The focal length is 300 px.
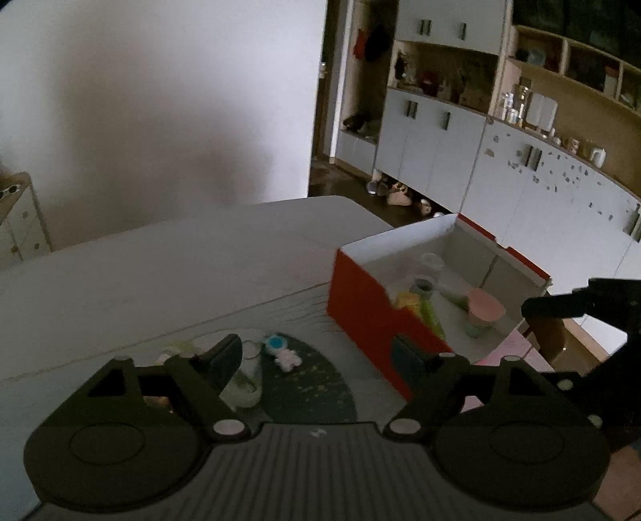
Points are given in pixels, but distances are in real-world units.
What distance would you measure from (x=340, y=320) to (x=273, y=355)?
0.103 metres

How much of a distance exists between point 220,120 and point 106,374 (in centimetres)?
121.7

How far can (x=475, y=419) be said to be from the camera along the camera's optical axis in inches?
2.23

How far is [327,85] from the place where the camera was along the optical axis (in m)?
2.758

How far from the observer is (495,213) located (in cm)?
178.8

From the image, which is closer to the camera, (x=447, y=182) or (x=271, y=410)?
(x=271, y=410)

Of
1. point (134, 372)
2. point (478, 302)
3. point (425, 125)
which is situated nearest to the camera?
point (134, 372)

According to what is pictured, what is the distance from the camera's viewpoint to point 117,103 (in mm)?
790

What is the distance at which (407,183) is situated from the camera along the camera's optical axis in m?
2.428

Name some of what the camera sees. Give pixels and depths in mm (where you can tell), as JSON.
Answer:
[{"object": "green tube", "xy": [431, 309], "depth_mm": 427}, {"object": "clear cup", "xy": [431, 262]}, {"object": "white table", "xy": [180, 255], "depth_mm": 487}, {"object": "dark mat", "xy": [316, 388], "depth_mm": 324}, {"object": "clear bottle", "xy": [246, 372]}, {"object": "pink cup", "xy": [485, 308], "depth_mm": 397}]

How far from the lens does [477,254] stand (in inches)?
18.72

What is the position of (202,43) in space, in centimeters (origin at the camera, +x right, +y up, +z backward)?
(-43.0, 83.2, -82.9)

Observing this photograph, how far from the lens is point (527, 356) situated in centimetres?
37.7

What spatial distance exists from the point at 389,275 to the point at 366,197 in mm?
2253

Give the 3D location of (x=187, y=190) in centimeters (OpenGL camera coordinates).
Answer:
(-55.7, 32.4, -116.8)

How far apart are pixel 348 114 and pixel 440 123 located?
1.247 metres

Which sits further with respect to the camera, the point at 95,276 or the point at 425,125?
the point at 425,125

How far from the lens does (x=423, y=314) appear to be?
0.426 metres
